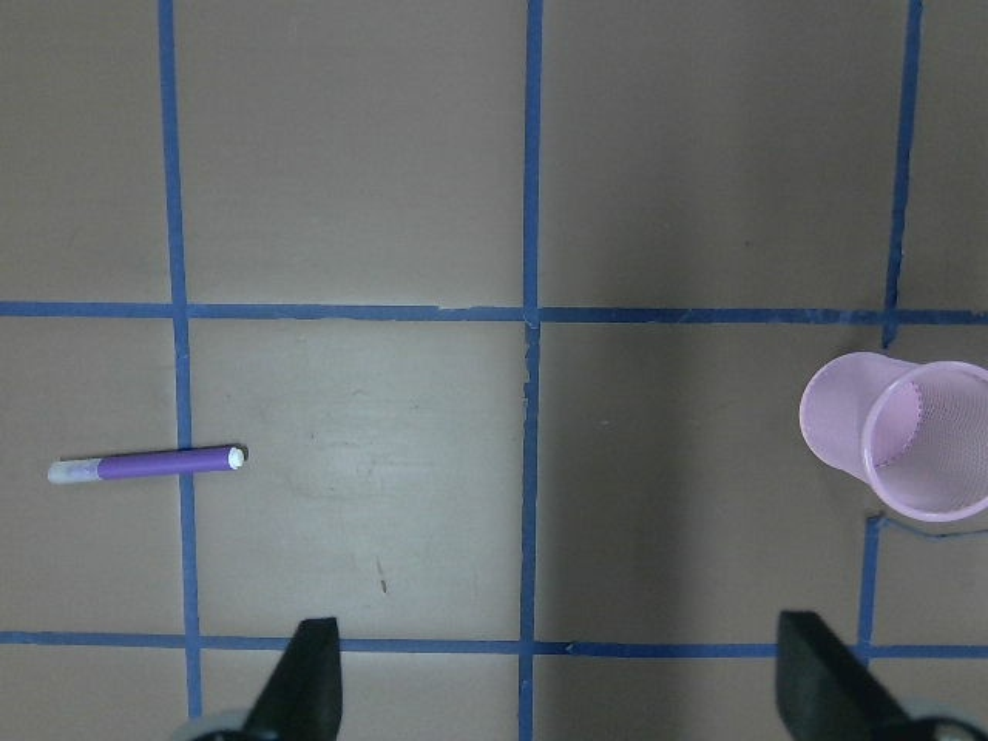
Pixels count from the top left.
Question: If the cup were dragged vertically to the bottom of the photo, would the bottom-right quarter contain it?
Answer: yes

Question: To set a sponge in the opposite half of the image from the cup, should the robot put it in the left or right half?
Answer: left

